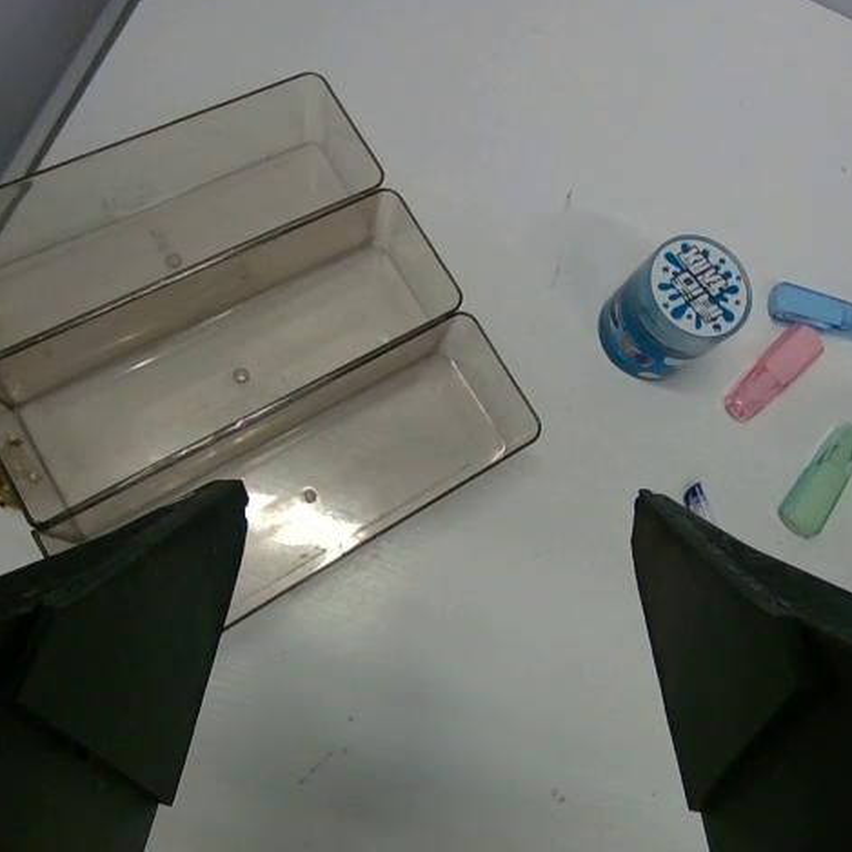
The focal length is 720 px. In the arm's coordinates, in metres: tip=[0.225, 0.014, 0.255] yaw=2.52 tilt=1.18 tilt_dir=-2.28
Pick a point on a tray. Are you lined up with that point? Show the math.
Tray: pixel (351, 456)
Spot straight below the gripper: (350, 582)
Gap right in the picture ≈ -0.004 m
Gap up in the picture ≈ 0.067 m
Picture right, in the arm's axes = (cos(yaw), sin(yaw)) = (cos(2.52), sin(2.52)) = (-0.813, 0.582)
Picture up, in the arm's axes = (-sin(yaw), cos(yaw)) = (-0.582, -0.813)
Move = gap right · picture right + gap up · picture up = -0.004 · (-0.813, 0.582) + 0.067 · (-0.582, -0.813) = (-0.036, -0.057) m
Target = tip + move = (0.225, 0.014) + (-0.036, -0.057) = (0.189, -0.043) m
Length of the move = √((-0.036)² + (-0.057)²) = 0.067 m
Lined up (within 0.02 m)? 0.067 ≥ 0.02, so no
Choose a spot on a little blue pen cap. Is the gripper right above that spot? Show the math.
Little blue pen cap: pixel (792, 306)
Spot straight below the gripper: (350, 582)
Gap right in the picture ≈ 0.278 m
Gap up in the picture ≈ 0.184 m
Picture right, in the arm's axes = (cos(yaw), sin(yaw)) = (cos(2.52), sin(2.52)) = (-0.813, 0.582)
Picture up, in the arm's axes = (-sin(yaw), cos(yaw)) = (-0.582, -0.813)
Move = gap right · picture right + gap up · picture up = 0.278 · (-0.813, 0.582) + 0.184 · (-0.582, -0.813) = (-0.333, 0.012) m
Target = tip + move = (0.225, 0.014) + (-0.333, 0.012) = (-0.108, 0.026) m
Length of the move = √((-0.333)² + 0.012²) = 0.333 m
Lined up (within 0.02 m)? 0.333 ≥ 0.02, so no
